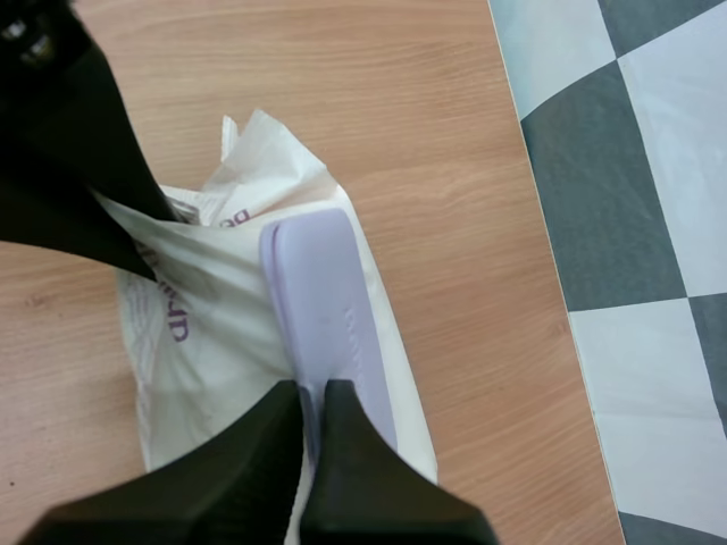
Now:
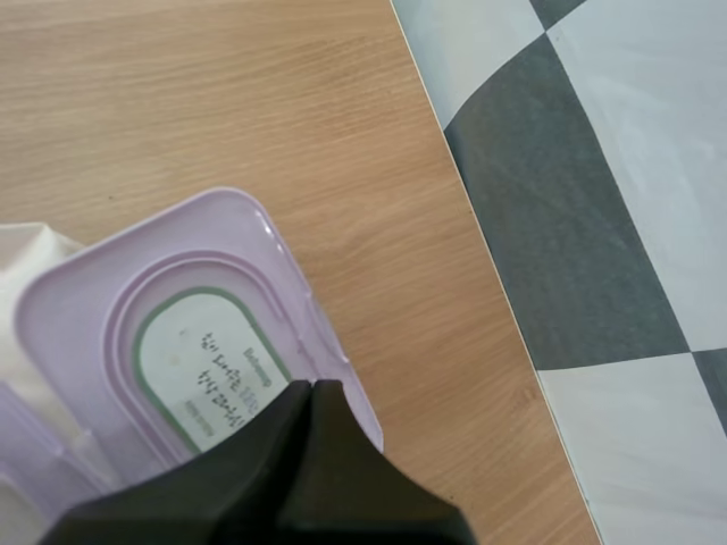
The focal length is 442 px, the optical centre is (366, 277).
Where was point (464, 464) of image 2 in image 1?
[511, 369]
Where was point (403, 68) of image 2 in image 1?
[497, 70]
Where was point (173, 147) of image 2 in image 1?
[336, 108]
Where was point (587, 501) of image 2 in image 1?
[593, 413]
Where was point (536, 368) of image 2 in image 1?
[569, 309]
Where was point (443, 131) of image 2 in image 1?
[520, 122]
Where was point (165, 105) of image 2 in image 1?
[333, 77]
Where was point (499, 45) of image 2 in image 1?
[577, 63]
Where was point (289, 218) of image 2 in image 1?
[409, 172]
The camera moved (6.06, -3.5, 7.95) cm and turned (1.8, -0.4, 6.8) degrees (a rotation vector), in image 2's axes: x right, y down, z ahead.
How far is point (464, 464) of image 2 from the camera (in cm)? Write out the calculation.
Same point in image 1: (511, 369)
Lens distortion: small
Without the rotation = (511, 369) rotated by (-1.8, 0.4, -6.8) degrees = (526, 366)
Shift in y = 366 − 464 = -98 px
Pixels from centre = 366 − 277 = 89 px
Depth = (focal length × move down − pixels from centre × move ahead) ÷ shift = (442 × (-3.5) − 89 × 7.95) ÷ (-98) = (-1547 − 707.55) ÷ (-98) = -2254.55 ÷ (-98) = 23.0 cm
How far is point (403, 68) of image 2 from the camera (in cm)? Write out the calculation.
Same point in image 1: (497, 70)
Lens distortion: small
Without the rotation = (497, 70) rotated by (-1.8, 0.4, -6.8) degrees = (474, 72)
Shift in x = 474 − 403 = 71 px
Pixels from centre = 474 − 366 = 108 px
Depth = (focal length × move right − pixels from centre × move ahead) ÷ shift = (442 × 6.06 − 108 × 7.95) ÷ 71 = (2678.52 − 858.6) ÷ 71 = 1819.92 ÷ 71 = 25.6 cm
